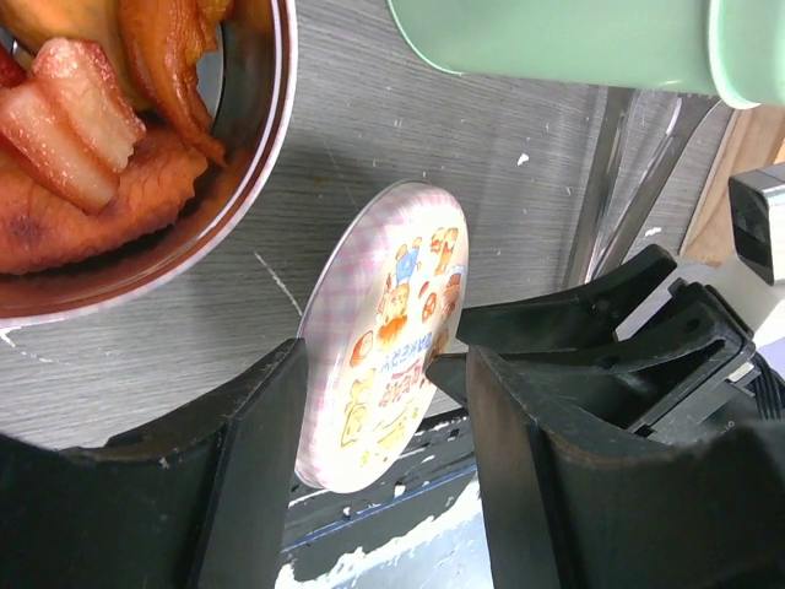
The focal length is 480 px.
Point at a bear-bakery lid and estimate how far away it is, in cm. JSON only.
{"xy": [385, 303], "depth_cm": 16.8}
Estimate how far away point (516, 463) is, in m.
0.09
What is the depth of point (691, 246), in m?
0.52
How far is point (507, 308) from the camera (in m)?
0.26
